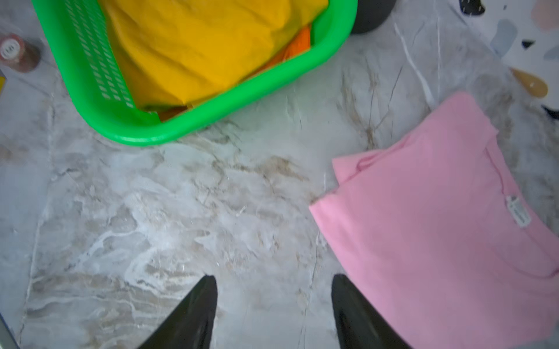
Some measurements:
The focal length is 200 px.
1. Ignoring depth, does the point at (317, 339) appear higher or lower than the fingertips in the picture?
Lower
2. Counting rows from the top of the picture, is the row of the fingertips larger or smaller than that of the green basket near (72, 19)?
Larger
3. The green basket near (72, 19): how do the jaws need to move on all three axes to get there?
7.4in to the left, 4.9in up and 6.1in forward
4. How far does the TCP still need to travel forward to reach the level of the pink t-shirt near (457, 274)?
4.2in
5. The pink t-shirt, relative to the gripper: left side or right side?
Right
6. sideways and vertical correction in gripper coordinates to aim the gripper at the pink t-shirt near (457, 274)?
8.9in to the right and 5.0in down
